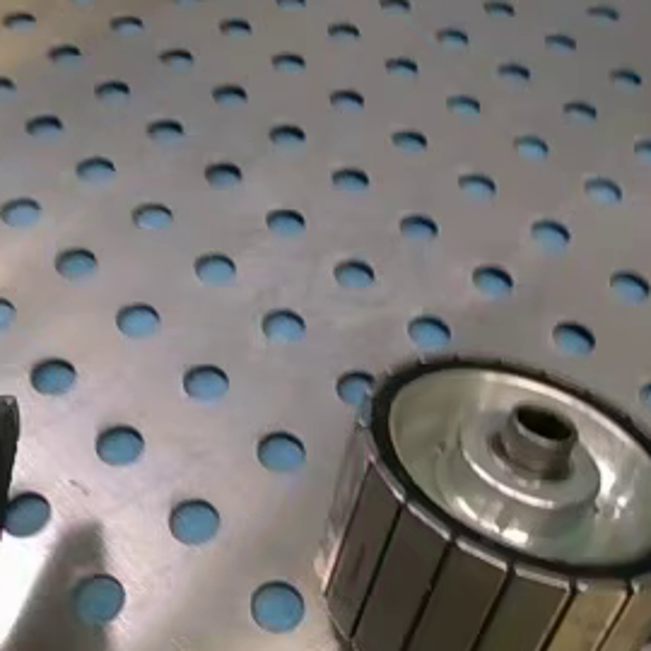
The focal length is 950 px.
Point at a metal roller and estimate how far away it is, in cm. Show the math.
Position in the image: (514, 541)
Edges: (344, 458), (650, 632)
Span in the image = √((650 - 344)² + (632 - 458)²) = 352 px
True span ≈ 3.6 cm
Depth = focal length · true span / span in the image = 950 · 3.6 / 352 = 9.7 cm
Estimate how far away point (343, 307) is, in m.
0.149
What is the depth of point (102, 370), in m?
0.139
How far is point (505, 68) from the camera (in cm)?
19.2
